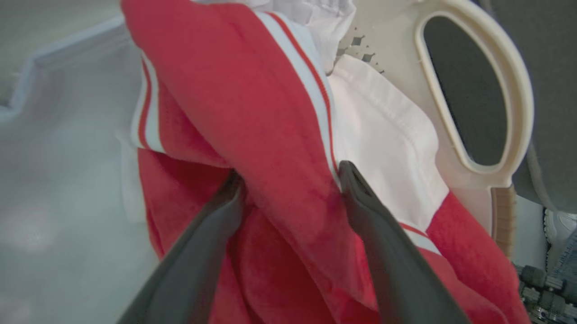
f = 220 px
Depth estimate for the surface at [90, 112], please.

About 10.6 cm

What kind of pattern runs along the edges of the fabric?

White and red stripes

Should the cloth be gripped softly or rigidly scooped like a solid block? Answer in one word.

Softly

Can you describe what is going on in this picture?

Two dark gripper fingers reach in from the bottom edge toward a bunched piece of fabric. The fabric lies in or over a pale plastic container with an oval handle opening, and a few dark objects are partly visible at the lower right.

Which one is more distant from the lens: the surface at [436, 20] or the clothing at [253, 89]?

The surface at [436, 20]

